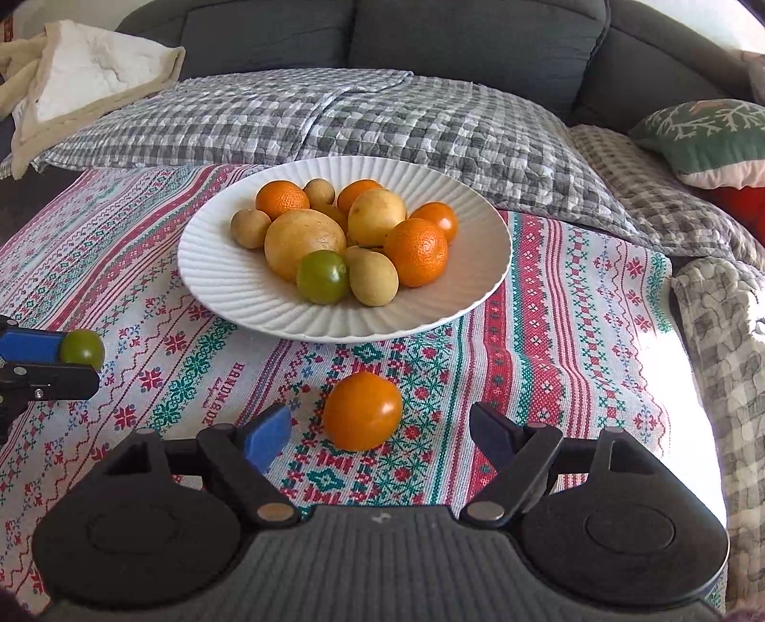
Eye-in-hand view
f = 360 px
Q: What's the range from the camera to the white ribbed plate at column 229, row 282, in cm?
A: 18.6 cm
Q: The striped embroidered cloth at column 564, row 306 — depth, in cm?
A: 22.1 cm
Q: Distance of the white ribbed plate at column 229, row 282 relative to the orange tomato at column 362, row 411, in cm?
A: 10.6 cm
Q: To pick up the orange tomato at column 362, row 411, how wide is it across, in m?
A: 0.032 m
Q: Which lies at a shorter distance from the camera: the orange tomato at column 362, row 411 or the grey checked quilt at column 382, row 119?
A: the orange tomato
